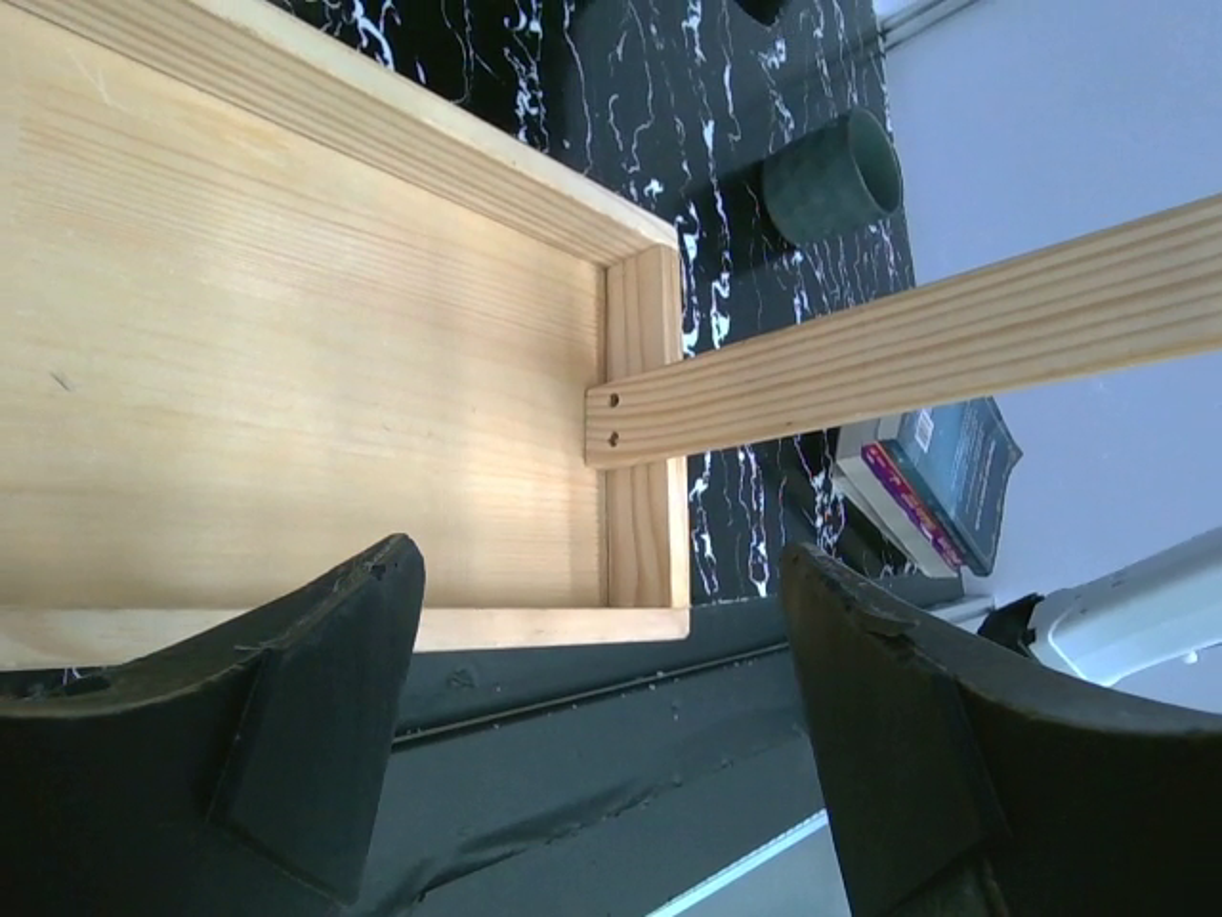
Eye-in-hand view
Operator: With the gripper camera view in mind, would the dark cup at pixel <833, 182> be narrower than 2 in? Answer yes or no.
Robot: No
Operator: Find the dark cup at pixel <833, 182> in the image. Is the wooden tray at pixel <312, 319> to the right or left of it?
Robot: left
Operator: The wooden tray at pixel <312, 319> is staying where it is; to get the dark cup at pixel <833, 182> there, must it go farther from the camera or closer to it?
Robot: closer
